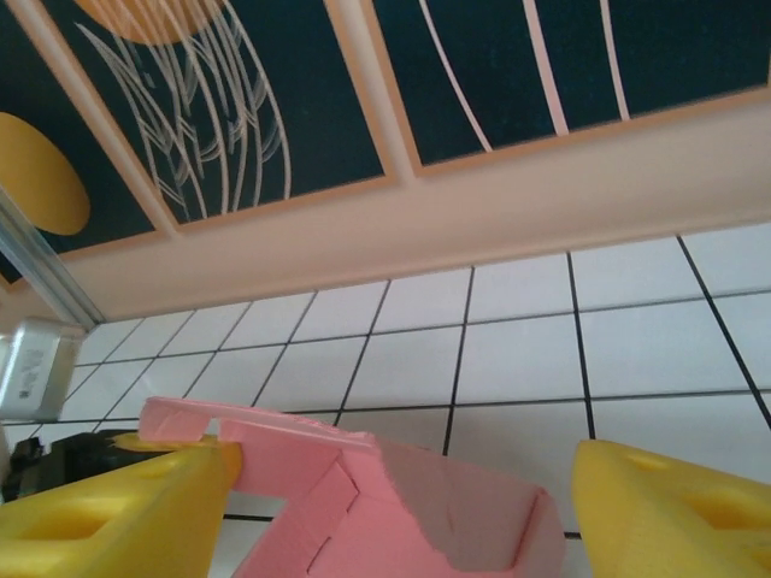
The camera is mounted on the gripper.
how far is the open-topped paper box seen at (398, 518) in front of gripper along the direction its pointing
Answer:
13.5 centimeters
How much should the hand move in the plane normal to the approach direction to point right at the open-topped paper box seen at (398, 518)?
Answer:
0.6 centimeters to the right, 18.6 centimeters down
